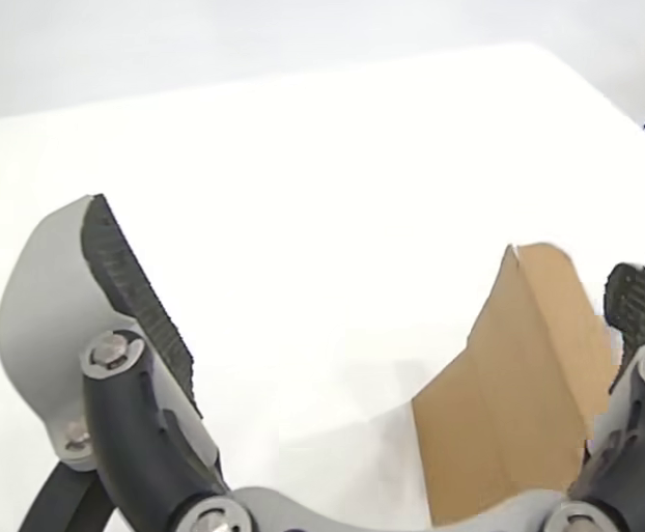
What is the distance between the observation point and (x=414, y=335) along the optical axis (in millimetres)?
338

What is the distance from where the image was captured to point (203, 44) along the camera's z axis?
4.940 ft

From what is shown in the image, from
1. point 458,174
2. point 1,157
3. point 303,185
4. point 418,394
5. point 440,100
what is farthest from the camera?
point 440,100

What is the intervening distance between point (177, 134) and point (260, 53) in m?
1.316

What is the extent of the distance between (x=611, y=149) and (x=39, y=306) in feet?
2.144

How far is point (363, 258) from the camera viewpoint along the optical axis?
0.365 meters

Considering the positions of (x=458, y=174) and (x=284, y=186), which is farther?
(x=458, y=174)

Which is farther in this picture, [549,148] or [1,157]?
[549,148]

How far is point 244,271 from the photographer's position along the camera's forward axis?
13.10 inches

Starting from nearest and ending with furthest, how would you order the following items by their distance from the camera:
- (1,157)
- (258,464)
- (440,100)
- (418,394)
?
(258,464) → (418,394) → (1,157) → (440,100)

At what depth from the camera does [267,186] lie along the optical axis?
38.0 centimetres

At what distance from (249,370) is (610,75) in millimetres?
2771

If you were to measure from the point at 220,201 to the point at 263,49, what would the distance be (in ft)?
4.572

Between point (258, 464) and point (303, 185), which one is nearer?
point (258, 464)

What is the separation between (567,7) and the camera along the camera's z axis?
275.3 cm

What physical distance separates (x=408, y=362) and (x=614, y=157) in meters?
0.436

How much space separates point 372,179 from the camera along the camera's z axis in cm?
41.9

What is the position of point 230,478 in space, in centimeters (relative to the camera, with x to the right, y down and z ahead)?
(-4.4, 10.3, 26.1)

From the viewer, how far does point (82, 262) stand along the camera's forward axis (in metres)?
0.087

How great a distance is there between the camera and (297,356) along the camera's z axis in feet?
1.009

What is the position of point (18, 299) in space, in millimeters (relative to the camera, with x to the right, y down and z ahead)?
(-49, 5, 86)

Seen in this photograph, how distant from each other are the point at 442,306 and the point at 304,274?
103mm

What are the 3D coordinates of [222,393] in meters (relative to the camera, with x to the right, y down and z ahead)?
(-0.053, 0.068, 0.284)
